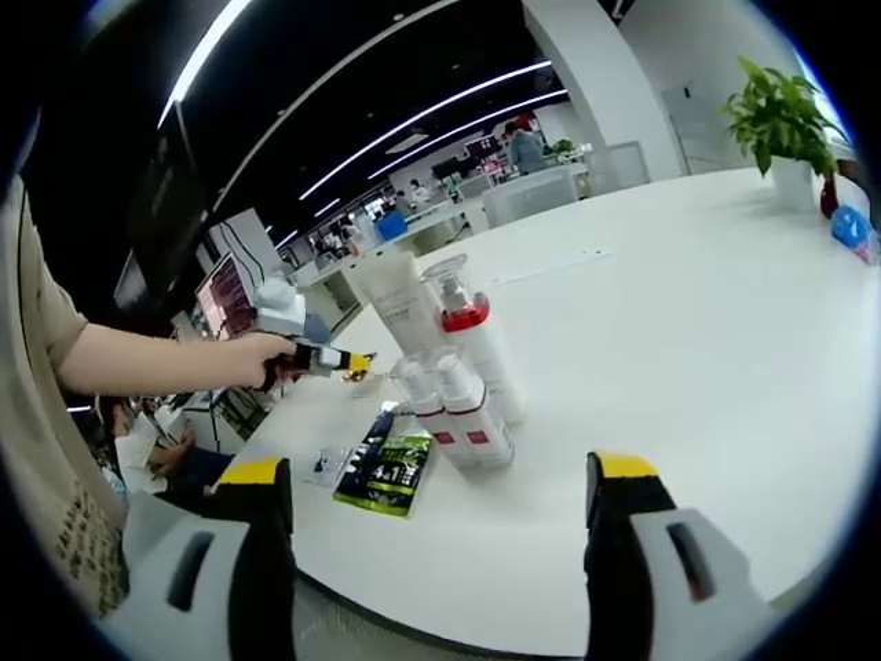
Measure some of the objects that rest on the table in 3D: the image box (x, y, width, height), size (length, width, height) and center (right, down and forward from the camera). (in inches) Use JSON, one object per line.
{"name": "white squeeze tube", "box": [431, 347, 82, 121], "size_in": [1.2, 1.0, 4.6], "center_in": [1.2, 2.7, 8.4]}

